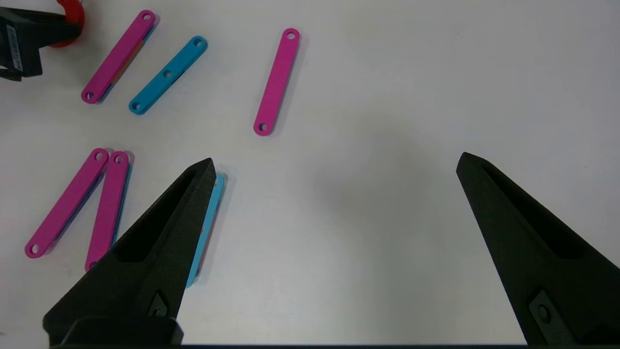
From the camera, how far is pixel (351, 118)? 34.9 cm
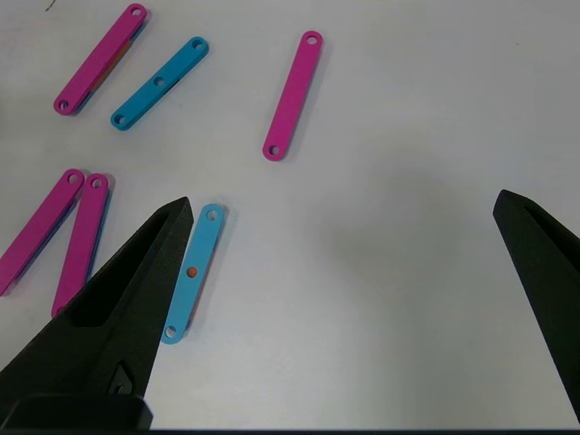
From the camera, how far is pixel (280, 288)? 33.1 cm
